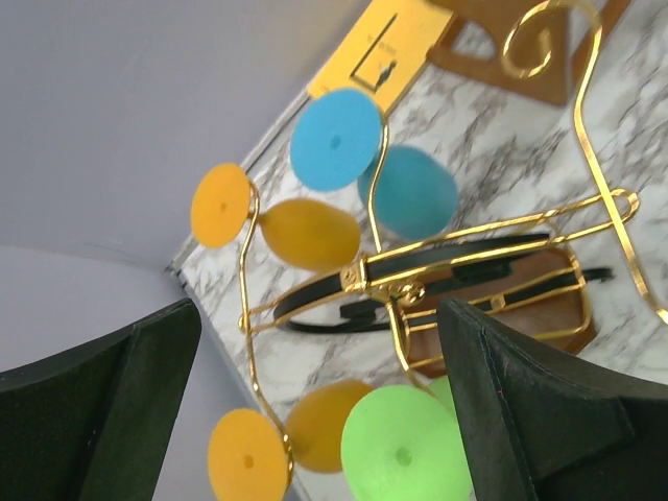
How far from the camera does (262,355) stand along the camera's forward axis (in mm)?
616

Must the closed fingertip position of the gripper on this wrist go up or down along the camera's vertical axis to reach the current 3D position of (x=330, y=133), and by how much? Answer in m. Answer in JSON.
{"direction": "up", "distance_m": 0.106}

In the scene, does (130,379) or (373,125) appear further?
(373,125)

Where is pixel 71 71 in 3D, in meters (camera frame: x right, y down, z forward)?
(-0.310, -0.214, 0.470)

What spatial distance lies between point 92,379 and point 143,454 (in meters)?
0.034

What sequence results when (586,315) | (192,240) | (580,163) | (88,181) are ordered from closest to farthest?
1. (586,315)
2. (580,163)
3. (88,181)
4. (192,240)

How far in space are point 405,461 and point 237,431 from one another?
0.135 meters

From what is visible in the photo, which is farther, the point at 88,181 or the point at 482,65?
the point at 88,181

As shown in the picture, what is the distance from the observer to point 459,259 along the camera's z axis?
21.7cm

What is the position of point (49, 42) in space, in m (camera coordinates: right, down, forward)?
(-0.313, -0.232, 0.440)

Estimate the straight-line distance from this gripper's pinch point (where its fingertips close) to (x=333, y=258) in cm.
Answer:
28.8

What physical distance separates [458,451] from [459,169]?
386mm

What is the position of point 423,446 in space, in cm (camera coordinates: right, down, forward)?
(4.6, 10.1, 21.7)

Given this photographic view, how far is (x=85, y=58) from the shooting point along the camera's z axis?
1.540 feet

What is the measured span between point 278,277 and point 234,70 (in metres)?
0.308

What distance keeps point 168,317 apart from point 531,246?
0.179 metres

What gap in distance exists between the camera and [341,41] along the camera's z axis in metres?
0.642

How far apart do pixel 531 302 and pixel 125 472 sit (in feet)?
1.401

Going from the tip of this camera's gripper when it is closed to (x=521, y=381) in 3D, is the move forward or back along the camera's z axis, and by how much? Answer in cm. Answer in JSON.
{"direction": "back", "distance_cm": 6.5}

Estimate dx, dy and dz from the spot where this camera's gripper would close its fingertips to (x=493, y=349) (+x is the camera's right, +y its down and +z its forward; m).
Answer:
(0.045, 0.004, -0.050)

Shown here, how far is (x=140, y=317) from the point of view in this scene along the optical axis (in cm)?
64.1

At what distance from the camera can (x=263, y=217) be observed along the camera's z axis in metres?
0.396

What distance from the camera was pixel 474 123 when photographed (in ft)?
1.706

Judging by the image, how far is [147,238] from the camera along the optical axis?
0.710 metres

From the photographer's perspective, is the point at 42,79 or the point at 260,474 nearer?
the point at 260,474

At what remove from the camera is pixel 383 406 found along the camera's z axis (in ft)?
0.758

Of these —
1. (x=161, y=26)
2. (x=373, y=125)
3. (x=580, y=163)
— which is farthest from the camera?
(x=161, y=26)
